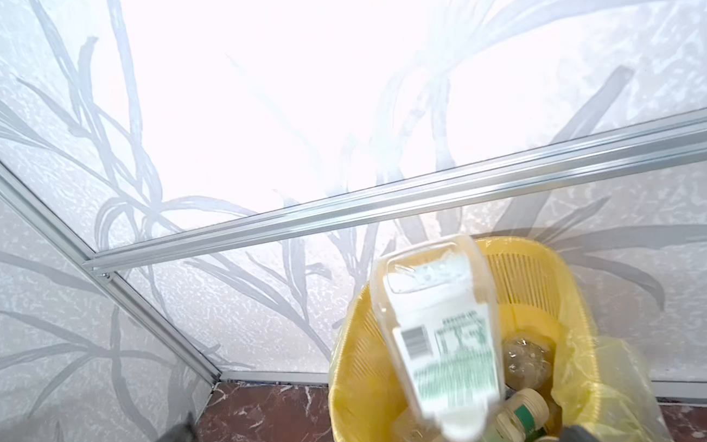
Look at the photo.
What's the camera's distance to point (x=365, y=71)? Tell me briefly.
Answer:
0.390 m.
In this picture, how far from the camera is point (x=395, y=142)? Tell me briefly.
Answer:
I'd estimate 0.429 m.
How far is point (x=630, y=212) from me, looking through this camera? Tell me briefly.
Answer:
About 0.387 m.
Is it point (x=591, y=264) or point (x=133, y=319) that's farther from the camera? Tell me briefly.
Answer:
The farther one is point (x=133, y=319).
